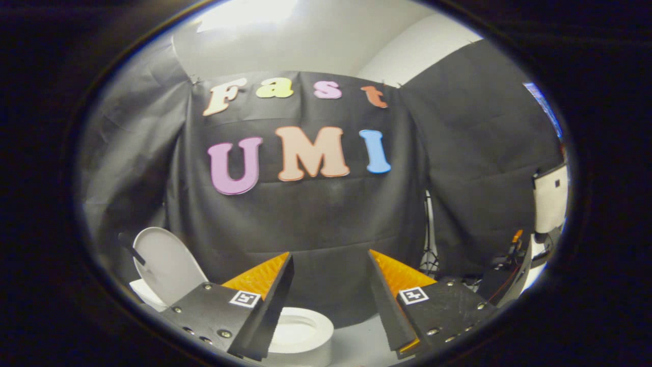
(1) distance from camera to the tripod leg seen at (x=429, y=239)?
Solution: 39.0 inches.
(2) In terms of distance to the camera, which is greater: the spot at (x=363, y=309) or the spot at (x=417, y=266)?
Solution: The spot at (x=417, y=266).
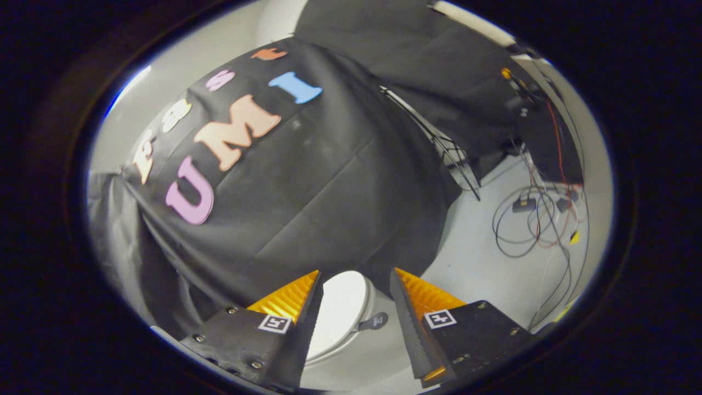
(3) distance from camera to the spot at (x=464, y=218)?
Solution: 38.2 inches.
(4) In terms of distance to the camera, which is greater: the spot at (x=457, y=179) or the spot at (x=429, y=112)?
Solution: The spot at (x=457, y=179).
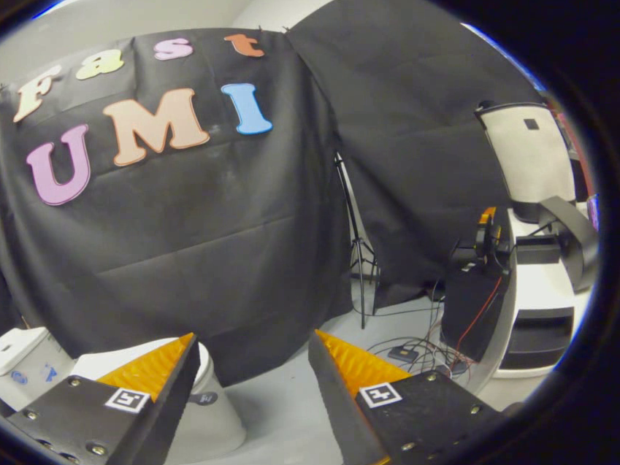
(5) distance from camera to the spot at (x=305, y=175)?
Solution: 39.3 inches.
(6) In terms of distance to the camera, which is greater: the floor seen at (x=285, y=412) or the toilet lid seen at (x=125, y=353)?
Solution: The floor.
